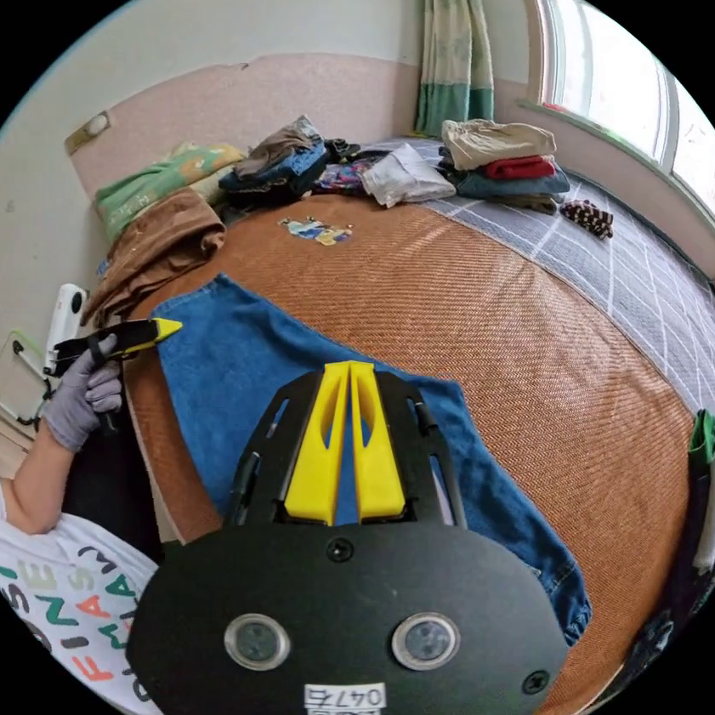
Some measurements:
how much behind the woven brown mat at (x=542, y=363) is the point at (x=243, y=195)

Around 0.408 m deeper.

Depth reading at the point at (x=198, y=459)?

The camera is 0.283 m from the point at (x=198, y=459).

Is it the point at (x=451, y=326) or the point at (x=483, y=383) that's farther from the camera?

That would be the point at (x=451, y=326).

